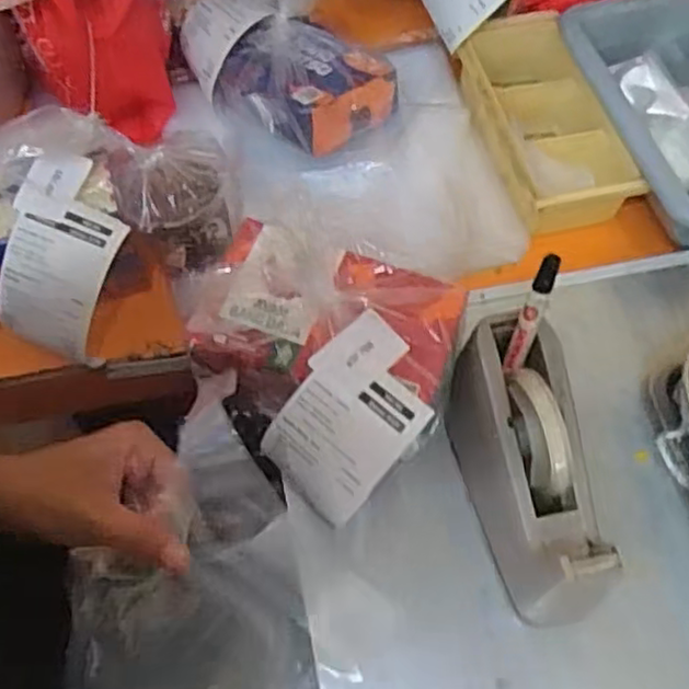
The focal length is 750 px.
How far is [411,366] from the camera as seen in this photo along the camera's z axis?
1.654ft

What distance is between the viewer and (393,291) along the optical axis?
524 mm

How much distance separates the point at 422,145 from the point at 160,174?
269mm

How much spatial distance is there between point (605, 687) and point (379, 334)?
1.018ft

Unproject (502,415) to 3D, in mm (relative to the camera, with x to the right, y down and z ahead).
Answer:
(111, 50, 527)

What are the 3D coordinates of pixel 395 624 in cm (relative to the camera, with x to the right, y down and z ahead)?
(3.6, 19.8, 53.7)

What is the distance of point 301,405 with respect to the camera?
494 mm

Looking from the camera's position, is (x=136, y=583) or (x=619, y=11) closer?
(x=136, y=583)

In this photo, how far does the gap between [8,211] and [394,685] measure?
439 millimetres

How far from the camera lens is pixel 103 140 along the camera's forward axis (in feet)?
1.838

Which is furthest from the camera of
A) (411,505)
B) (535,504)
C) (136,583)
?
(411,505)

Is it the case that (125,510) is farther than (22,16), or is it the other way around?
(22,16)

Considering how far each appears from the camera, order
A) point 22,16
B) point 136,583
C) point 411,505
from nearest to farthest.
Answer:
point 136,583 → point 411,505 → point 22,16

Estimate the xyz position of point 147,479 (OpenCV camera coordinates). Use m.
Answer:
(-0.100, 0.068, 0.384)

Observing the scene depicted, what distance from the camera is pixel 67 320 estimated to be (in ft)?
1.875

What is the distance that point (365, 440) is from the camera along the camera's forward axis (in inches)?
19.30

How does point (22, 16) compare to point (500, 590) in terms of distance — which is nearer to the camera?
point (500, 590)

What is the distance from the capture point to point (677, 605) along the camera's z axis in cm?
56.1

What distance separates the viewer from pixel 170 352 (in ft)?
2.099

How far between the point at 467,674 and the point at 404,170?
43.7 centimetres

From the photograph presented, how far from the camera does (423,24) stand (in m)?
0.885

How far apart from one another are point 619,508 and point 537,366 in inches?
6.15

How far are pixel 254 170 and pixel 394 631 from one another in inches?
16.78
